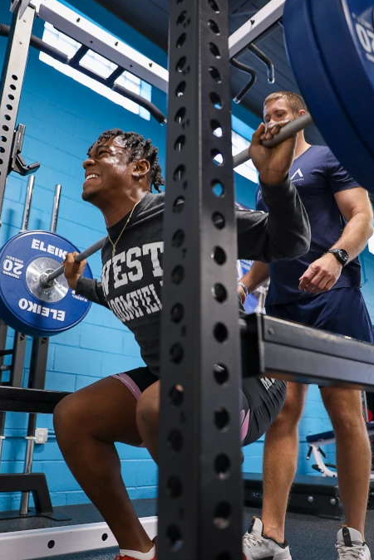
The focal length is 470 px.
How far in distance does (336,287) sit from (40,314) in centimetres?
130

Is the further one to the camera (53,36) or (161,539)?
(53,36)

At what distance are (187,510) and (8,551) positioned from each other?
1.20 m

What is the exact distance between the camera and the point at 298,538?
205 cm

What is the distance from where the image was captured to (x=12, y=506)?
100 inches

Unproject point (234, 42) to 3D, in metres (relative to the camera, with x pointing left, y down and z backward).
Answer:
(-0.19, -0.94, -1.86)

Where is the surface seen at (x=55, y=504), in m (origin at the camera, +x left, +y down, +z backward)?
(0.78, 1.32, -2.72)

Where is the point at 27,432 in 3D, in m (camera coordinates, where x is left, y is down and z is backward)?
(0.92, 0.88, -2.66)

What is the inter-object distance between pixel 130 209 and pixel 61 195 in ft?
6.26

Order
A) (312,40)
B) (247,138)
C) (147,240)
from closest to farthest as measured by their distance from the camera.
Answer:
(312,40) < (147,240) < (247,138)

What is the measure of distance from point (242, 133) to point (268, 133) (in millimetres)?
4558

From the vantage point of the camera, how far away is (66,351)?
9.79 ft

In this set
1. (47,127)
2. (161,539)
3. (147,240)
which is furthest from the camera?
(47,127)

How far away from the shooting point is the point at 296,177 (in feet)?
5.37

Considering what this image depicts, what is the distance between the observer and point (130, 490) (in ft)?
10.00

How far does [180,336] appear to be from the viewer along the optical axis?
1.85 feet

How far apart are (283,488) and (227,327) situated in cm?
108

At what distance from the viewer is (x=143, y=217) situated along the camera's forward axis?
133 centimetres

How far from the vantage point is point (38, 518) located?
2293 millimetres

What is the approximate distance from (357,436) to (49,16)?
188 cm

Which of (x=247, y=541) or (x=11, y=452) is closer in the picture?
(x=247, y=541)

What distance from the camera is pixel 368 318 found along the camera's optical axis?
154 centimetres

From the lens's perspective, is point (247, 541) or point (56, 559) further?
point (56, 559)
